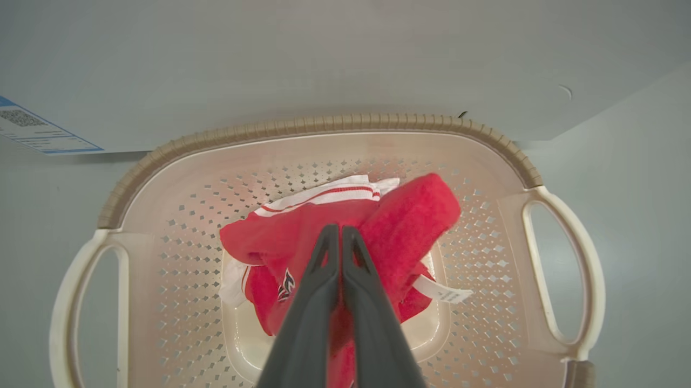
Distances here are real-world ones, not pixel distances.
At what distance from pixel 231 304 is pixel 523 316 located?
22.7 centimetres

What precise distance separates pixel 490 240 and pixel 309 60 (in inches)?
6.93

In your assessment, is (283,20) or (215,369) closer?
(283,20)

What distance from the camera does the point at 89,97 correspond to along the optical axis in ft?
0.599

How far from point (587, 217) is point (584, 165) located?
75 millimetres

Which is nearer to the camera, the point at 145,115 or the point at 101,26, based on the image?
the point at 101,26

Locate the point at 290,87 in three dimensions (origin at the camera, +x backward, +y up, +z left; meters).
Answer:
(-0.197, 0.092, 0.041)

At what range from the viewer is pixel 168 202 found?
7.45 inches

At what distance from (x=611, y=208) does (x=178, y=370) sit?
521 mm

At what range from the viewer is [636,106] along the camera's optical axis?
0.389 meters

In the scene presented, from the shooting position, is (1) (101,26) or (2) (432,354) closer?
(1) (101,26)

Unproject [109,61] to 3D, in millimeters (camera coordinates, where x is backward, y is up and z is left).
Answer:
(-154, 91, 145)

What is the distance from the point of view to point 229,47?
157mm

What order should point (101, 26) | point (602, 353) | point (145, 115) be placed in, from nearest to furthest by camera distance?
point (101, 26), point (145, 115), point (602, 353)

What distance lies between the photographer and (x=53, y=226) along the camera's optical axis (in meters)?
0.258

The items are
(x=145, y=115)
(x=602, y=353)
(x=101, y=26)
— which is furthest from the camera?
(x=602, y=353)

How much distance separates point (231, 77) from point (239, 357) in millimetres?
237

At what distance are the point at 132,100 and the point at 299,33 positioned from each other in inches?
5.49

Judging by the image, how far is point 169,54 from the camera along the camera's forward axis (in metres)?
0.156

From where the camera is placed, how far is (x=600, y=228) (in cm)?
33.2

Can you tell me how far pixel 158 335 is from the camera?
184mm

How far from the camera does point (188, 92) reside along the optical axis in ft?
0.625

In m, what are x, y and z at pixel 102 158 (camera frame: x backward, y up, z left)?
(-0.278, 0.055, 0.264)
